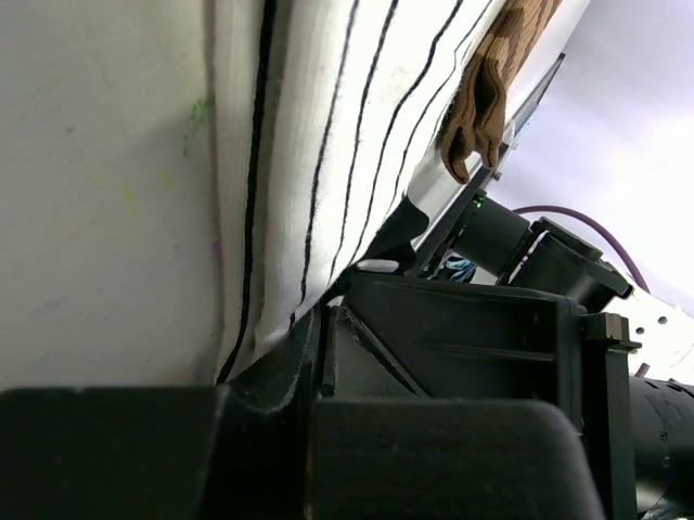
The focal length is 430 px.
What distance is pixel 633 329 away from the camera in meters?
0.36

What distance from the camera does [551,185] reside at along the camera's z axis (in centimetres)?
67.2

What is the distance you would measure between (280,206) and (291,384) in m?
0.03

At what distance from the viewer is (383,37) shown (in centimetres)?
7.0

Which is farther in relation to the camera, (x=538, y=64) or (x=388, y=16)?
(x=538, y=64)

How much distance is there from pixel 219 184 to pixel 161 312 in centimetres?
2.6

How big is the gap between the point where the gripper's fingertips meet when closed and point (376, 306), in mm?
19

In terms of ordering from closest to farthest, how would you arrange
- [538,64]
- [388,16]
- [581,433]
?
[388,16] < [581,433] < [538,64]

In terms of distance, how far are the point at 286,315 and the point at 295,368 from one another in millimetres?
23

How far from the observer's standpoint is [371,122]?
8.5 cm

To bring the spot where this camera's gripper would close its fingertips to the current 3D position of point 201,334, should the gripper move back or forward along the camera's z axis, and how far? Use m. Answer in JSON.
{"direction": "back", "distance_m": 0.055}

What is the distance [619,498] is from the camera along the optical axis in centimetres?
13.7

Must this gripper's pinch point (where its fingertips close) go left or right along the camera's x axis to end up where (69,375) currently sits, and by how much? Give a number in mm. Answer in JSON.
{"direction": "left", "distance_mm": 35}

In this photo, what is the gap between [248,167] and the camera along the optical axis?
6.9 centimetres

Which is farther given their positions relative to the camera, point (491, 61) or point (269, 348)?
point (491, 61)

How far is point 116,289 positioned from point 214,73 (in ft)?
0.11

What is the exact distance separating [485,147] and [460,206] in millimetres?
206

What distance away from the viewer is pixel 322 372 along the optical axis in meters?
0.09

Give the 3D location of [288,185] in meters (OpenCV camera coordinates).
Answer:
(-0.010, -0.014, 0.075)

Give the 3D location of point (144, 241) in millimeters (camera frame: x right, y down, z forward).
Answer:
(-29, -3, 60)

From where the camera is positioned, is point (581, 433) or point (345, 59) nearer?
point (345, 59)

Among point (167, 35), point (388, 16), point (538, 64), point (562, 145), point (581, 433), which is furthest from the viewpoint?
point (562, 145)

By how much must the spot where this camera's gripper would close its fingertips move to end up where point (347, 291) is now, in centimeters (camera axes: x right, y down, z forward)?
(0.7, -0.7, 0.5)

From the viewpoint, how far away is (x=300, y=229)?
0.286 ft

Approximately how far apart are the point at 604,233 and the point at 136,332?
74.9 cm

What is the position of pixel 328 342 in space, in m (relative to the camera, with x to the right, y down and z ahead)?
(-0.004, 0.020, 0.105)

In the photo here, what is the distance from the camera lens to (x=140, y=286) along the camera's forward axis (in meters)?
0.07
